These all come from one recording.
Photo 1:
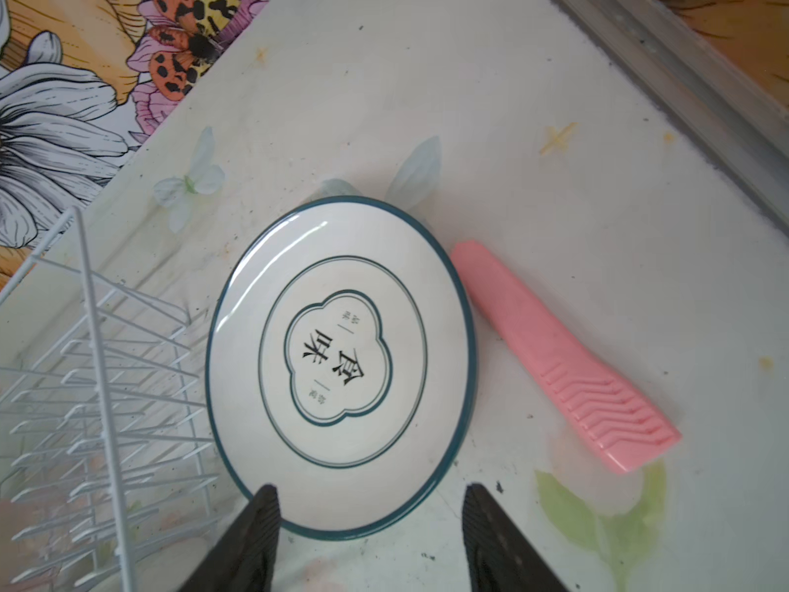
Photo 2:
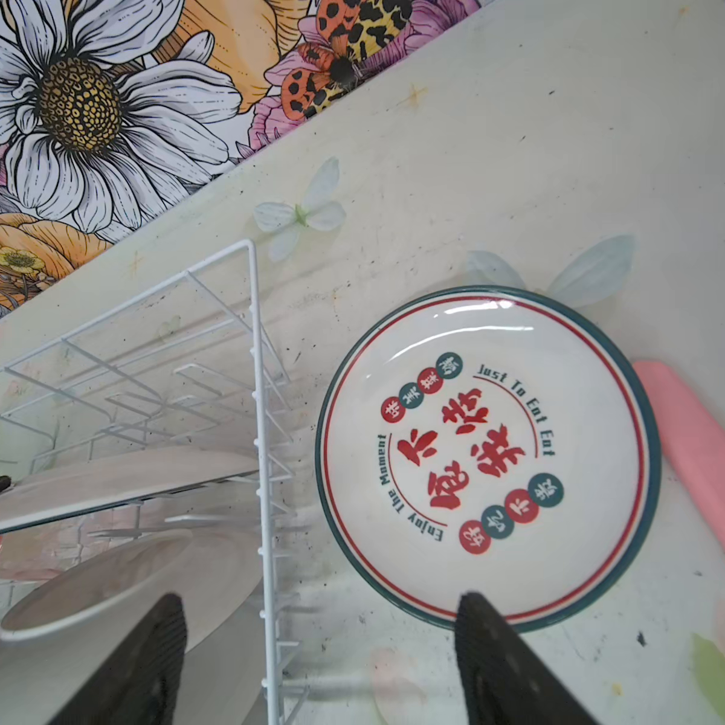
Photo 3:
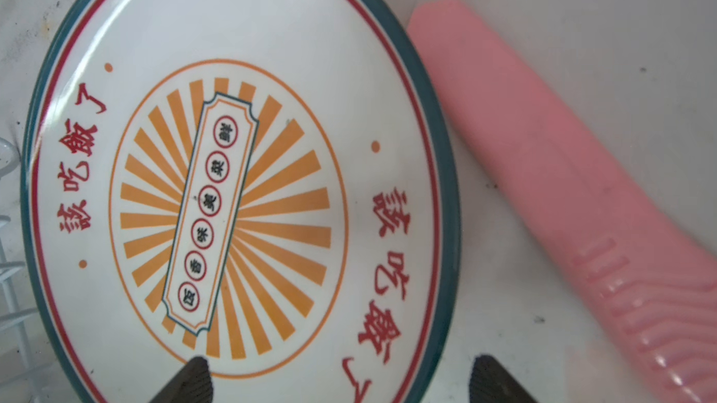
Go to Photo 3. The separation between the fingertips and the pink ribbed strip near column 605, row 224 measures 83 mm.
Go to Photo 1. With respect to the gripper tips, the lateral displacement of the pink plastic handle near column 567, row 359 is 105 mm right.
